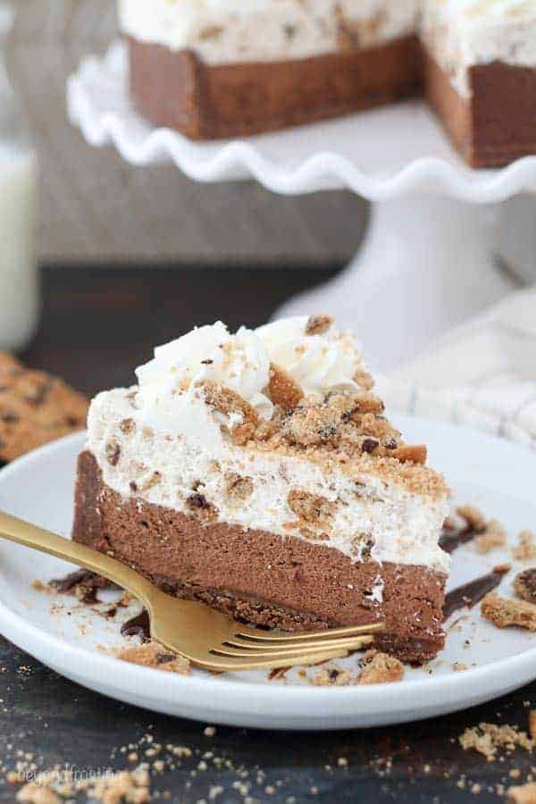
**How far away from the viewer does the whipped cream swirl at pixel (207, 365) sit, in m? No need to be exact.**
0.49 meters.

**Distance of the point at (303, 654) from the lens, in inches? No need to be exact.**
18 inches.

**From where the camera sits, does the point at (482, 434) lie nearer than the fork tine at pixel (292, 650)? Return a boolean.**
False

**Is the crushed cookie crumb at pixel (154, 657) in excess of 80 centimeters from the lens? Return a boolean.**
False

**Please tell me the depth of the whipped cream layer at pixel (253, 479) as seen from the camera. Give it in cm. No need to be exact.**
48 centimeters.

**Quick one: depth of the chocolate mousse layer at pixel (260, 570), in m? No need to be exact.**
0.50 meters.

